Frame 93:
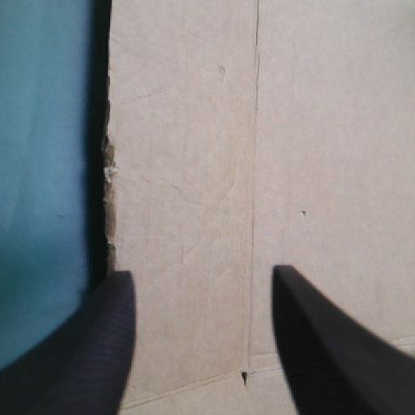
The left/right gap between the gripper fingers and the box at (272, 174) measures 0.046 meters right.
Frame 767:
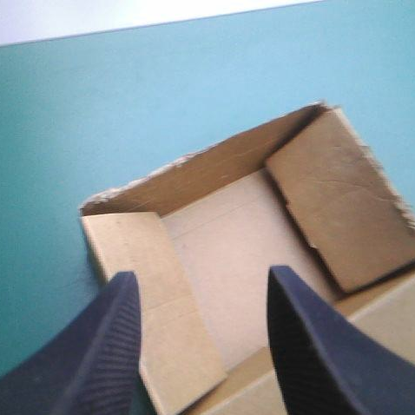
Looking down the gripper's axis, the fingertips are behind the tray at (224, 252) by 0.330 meters.
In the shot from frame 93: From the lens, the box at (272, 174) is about 0.269 meters away.
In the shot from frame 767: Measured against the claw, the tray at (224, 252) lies right.
